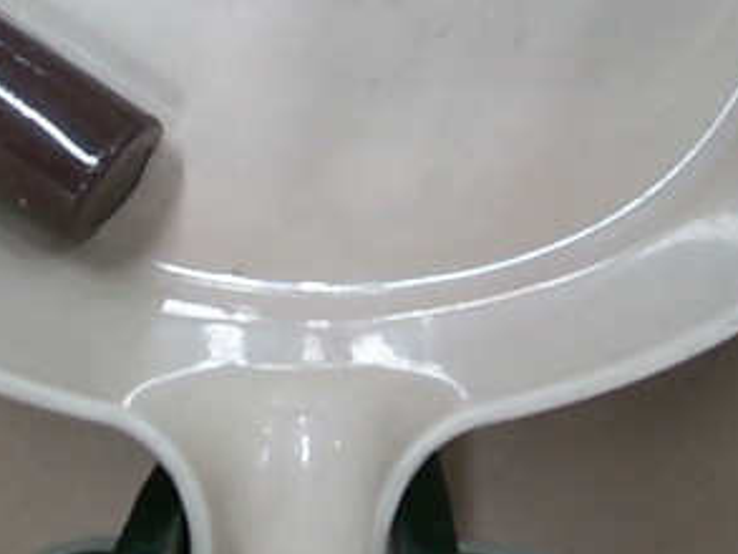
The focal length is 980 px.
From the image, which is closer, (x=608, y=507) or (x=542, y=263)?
(x=542, y=263)

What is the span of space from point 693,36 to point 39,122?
128 mm

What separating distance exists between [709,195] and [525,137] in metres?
0.037

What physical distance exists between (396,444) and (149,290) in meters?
0.069

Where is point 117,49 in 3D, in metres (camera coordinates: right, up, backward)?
(-0.052, 0.047, -0.197)

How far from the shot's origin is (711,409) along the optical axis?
0.218 m

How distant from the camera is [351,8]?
0.636 feet

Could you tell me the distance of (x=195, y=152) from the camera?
0.198m

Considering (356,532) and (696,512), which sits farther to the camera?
(696,512)

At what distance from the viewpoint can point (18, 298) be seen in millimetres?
172

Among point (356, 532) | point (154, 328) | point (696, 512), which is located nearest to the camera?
point (356, 532)

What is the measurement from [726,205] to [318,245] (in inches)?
3.06

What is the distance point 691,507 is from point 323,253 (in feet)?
0.326

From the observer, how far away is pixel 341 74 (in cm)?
19.6

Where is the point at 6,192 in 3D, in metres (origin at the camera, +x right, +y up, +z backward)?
(-0.069, 0.016, -0.184)

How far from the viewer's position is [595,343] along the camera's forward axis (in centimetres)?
15.2

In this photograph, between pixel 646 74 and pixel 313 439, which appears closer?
pixel 313 439

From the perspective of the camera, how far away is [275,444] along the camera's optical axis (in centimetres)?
15.0

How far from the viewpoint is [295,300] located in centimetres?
19.3

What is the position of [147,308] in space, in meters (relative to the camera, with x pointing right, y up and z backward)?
(-0.042, -0.006, -0.187)

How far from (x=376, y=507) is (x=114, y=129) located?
0.089 meters

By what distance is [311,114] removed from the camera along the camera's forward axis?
197 millimetres

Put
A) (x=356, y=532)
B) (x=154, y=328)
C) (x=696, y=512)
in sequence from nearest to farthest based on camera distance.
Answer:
(x=356, y=532) < (x=154, y=328) < (x=696, y=512)
